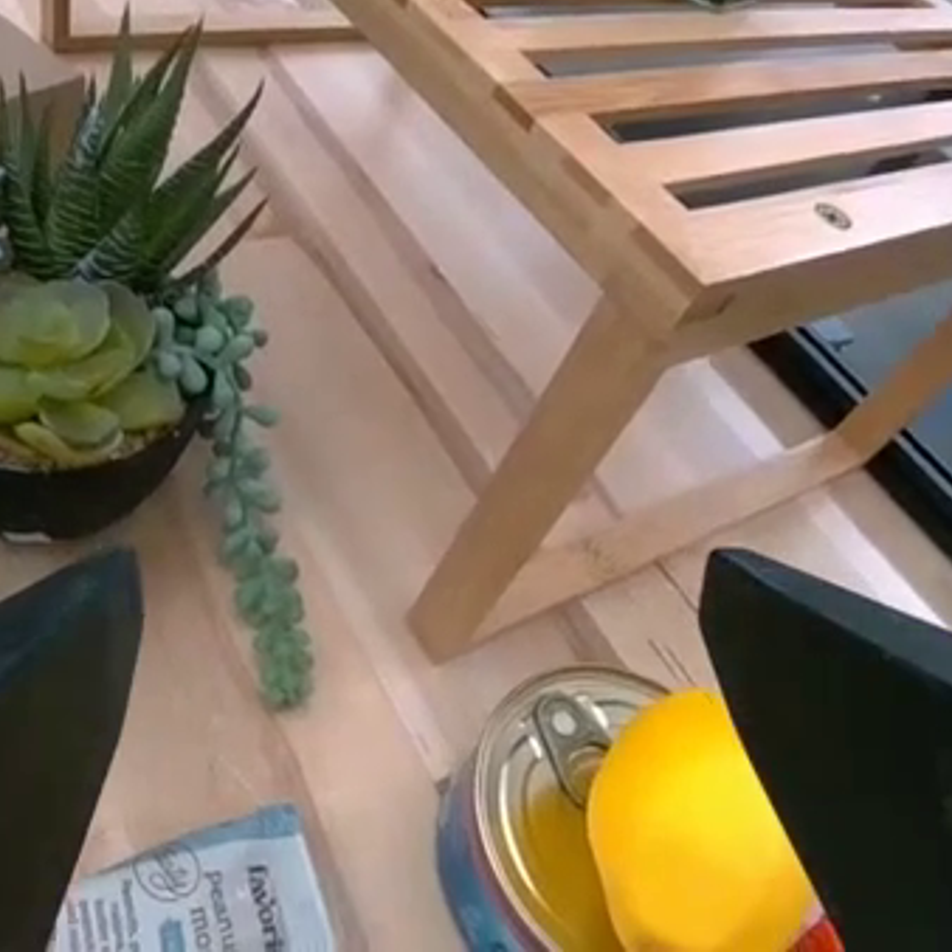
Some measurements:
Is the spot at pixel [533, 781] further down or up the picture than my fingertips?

down

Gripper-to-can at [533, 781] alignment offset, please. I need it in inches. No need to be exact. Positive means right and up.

(2, -4)

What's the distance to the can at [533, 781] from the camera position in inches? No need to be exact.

10

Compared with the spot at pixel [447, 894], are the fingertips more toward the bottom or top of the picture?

top

